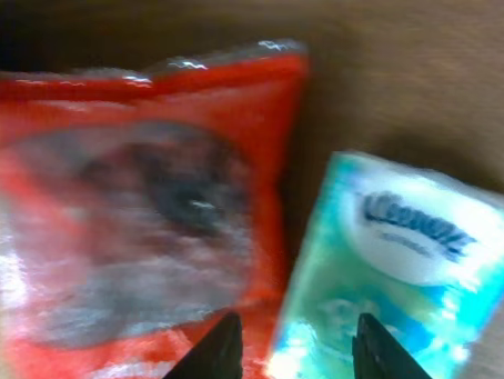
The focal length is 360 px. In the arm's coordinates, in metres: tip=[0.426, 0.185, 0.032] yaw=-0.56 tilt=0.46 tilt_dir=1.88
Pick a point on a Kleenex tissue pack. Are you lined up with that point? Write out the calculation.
Kleenex tissue pack: at (405, 277)
Where the gripper would land: (303, 320)
Error right in the picture ≈ 0.026 m
Error up in the picture ≈ 0.016 m
Picture right, in the arm's axes = (cos(yaw), sin(yaw)) = (cos(-0.56), sin(-0.56)) = (0.847, -0.531)
Picture up, in the arm's axes = (-sin(yaw), cos(yaw)) = (0.531, 0.847)
Move = error right · picture right + error up · picture up = 0.026 · (0.847, -0.531) + 0.016 · (0.531, 0.847) = (0.031, 0.000) m
Goal = tip + move = (0.426, 0.185) + (0.031, 0.000) = (0.457, 0.185) m
Distance to move = √(0.031² + 0.000²) = 0.031 m
Lined up (within 0.02 m)? 0.031 ≥ 0.02, so no
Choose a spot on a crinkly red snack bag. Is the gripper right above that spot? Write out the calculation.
Crinkly red snack bag: at (134, 222)
Where the gripper would land: (303, 320)
Error right in the picture ≈ -0.054 m
Error up in the picture ≈ 0.025 m
Picture right, in the arm's axes = (cos(yaw), sin(yaw)) = (cos(-0.56), sin(-0.56)) = (0.847, -0.531)
Picture up, in the arm's axes = (-sin(yaw), cos(yaw)) = (0.531, 0.847)
Move = error right · picture right + error up · picture up = -0.054 · (0.847, -0.531) + 0.025 · (0.531, 0.847) = (-0.032, 0.050) m
Goal = tip + move = (0.426, 0.185) + (-0.032, 0.050) = (0.394, 0.235) m
Distance to move = √((-0.032)² + 0.050²) = 0.059 m
Lined up (within 0.02 m)? 0.059 ≥ 0.02, so no
